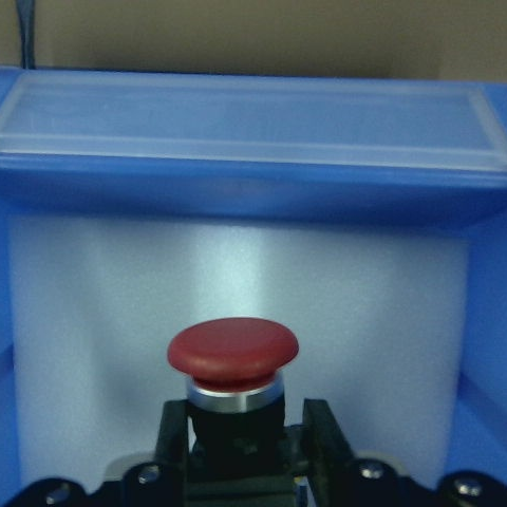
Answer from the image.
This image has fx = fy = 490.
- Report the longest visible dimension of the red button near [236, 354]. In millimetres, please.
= 38
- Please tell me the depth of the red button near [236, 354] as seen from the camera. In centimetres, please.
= 14.1
